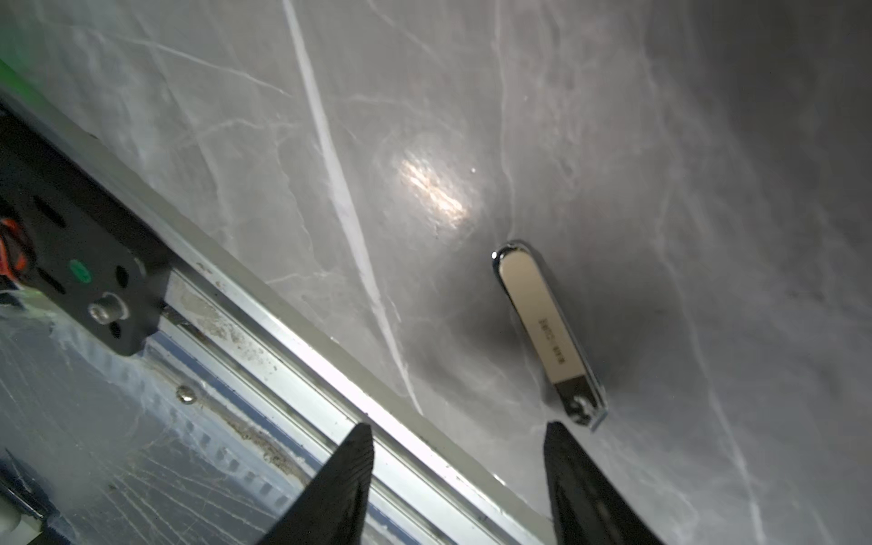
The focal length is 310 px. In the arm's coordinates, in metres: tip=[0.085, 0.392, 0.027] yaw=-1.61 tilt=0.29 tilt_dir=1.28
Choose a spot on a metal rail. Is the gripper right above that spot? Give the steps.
Metal rail: pixel (283, 359)
Spot straight below the gripper: (459, 396)
Error right in the picture ≈ -0.077 m
Error up in the picture ≈ 0.000 m
Picture right, in the arm's axes = (cos(yaw), sin(yaw)) = (cos(-1.61), sin(-1.61)) = (-0.039, -0.999)
Picture up, in the arm's axes = (-sin(yaw), cos(yaw)) = (0.999, -0.039)
Move = error right · picture right + error up · picture up = -0.077 · (-0.039, -0.999) + 0.000 · (0.999, -0.039) = (0.003, 0.077) m
Target = tip + move = (0.085, 0.392) + (0.003, 0.077) = (0.088, 0.469) m
Length of the move = √(0.003² + 0.077²) = 0.077 m
Lined up (within 0.02 m)? 0.077 ≥ 0.02, so no
